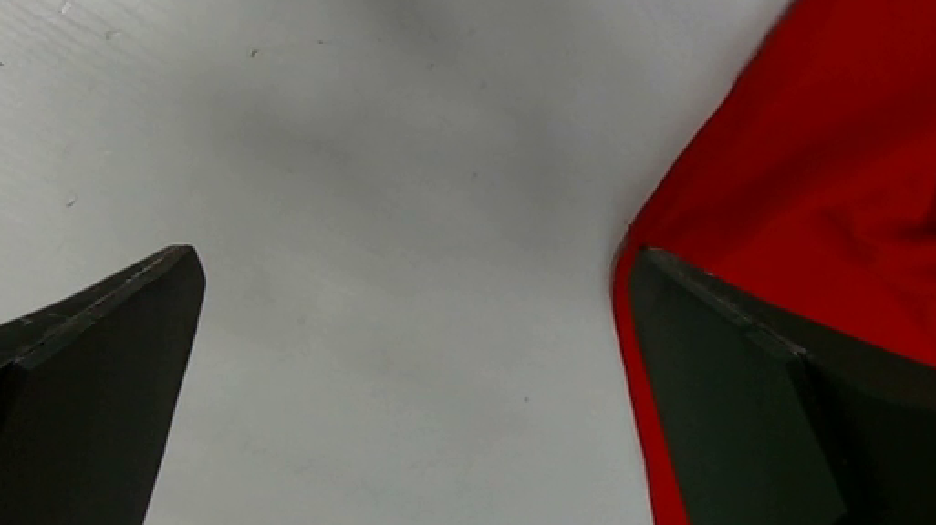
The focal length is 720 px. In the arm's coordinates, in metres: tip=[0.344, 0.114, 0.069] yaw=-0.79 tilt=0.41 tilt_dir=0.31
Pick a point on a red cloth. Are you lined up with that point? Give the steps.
Red cloth: pixel (836, 192)
Where the gripper would land: (368, 129)
Gap right in the image ≈ 0.132 m
Gap up in the image ≈ -0.018 m
Image right, in the arm's axes = (cos(yaw), sin(yaw)) = (cos(-0.79), sin(-0.79)) = (0.704, -0.710)
Image up, in the arm's axes = (-sin(yaw), cos(yaw)) = (0.710, 0.704)
Move = gap right · image right + gap up · image up = 0.132 · (0.704, -0.710) + (-0.018) · (0.710, 0.704) = (0.080, -0.106) m
New position = tip + move = (0.344, 0.114) + (0.080, -0.106) = (0.424, 0.008) m
Length of the move = √(0.080² + (-0.106)²) = 0.133 m
Lined up (within 0.02 m)? 0.133 ≥ 0.02, so no
